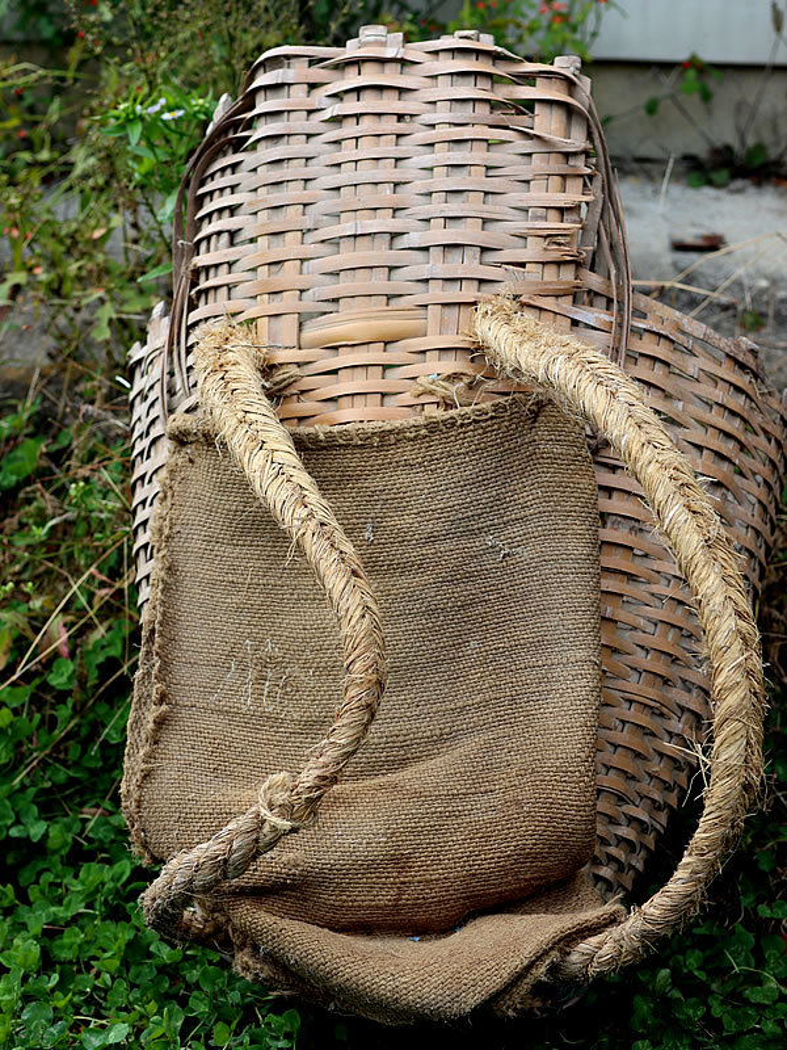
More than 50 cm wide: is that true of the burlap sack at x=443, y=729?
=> no
